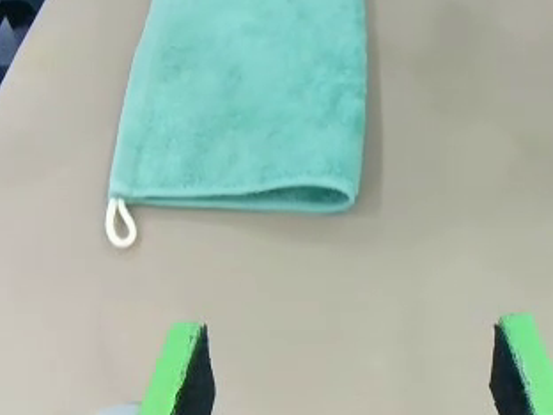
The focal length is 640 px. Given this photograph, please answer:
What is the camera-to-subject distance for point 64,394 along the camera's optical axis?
35.8 cm

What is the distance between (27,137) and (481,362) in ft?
1.142

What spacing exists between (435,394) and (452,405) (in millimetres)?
12

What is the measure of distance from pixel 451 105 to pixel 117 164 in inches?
9.50

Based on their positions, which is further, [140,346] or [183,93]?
[183,93]

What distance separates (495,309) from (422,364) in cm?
5.8

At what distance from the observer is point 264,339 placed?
1.219ft

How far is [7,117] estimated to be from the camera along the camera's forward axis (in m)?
0.462

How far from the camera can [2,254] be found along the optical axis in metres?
0.404

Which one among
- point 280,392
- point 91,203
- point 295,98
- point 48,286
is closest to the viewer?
point 280,392

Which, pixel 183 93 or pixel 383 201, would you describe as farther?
pixel 183 93

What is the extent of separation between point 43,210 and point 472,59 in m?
0.336

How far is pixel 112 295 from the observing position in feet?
1.274

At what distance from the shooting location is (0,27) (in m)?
1.643

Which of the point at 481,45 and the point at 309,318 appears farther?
the point at 481,45

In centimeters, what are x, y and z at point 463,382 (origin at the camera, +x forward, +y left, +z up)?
(35.3, -10.6, -10.3)

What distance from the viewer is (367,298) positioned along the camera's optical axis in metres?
0.382

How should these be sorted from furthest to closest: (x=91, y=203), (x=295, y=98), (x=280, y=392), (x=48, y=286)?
(x=295, y=98) > (x=91, y=203) > (x=48, y=286) > (x=280, y=392)

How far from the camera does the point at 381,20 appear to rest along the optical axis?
0.497 meters

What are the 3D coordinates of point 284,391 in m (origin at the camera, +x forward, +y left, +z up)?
(0.356, -0.003, -0.104)

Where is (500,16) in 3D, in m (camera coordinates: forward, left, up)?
(0.499, -0.186, 0.159)

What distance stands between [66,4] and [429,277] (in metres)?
0.379

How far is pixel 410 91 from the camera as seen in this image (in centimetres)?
46.0
